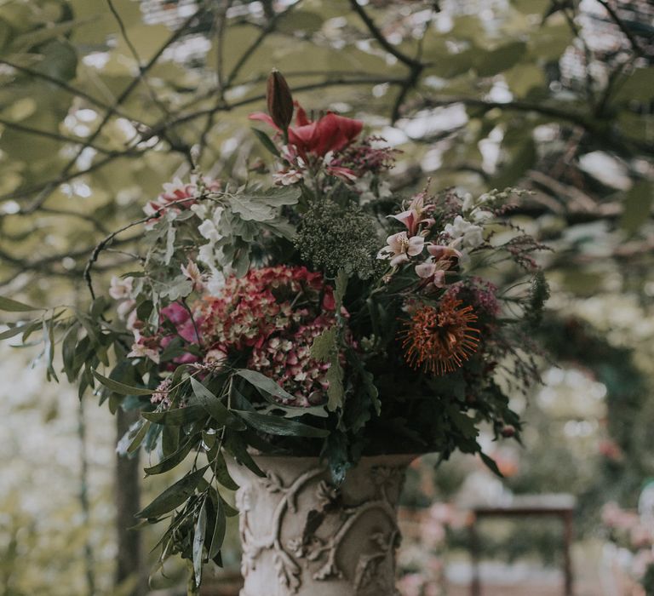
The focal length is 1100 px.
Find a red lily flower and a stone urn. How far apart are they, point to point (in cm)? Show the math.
Red lily flower: pixel (318, 131), depth ≈ 136.7 cm
Stone urn: pixel (319, 527), depth ≈ 137.2 cm
Gap in the image plane ≈ 49.1 cm
Depth gap = 137.2 − 136.7 = 0.5 cm
Distance = √(gap in the image plane² + depth gap²) = √(49.1² + 0.5²) = 49.1 cm
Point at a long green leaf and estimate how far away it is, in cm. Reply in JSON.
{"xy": [280, 425], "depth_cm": 121.0}
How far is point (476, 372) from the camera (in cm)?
135.0
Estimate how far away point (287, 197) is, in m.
1.274
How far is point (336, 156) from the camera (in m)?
1.406
